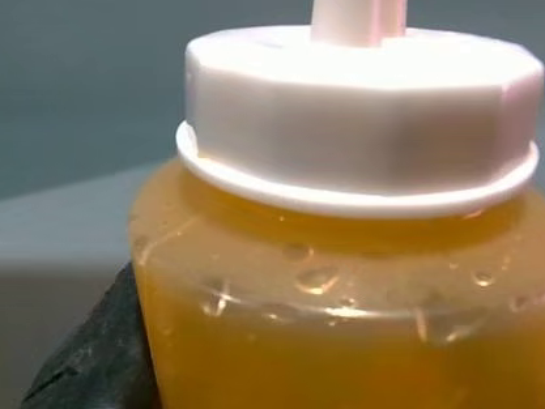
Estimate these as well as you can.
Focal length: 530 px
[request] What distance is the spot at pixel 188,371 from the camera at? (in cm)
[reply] 5.1 centimetres
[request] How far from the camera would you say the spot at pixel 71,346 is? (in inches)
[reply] 2.4 inches
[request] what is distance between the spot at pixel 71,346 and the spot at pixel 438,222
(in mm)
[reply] 44 millimetres
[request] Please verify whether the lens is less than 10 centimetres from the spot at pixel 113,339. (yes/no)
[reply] yes
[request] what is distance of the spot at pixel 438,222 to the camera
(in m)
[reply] 0.053 metres
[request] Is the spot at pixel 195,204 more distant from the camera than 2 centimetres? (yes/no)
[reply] yes
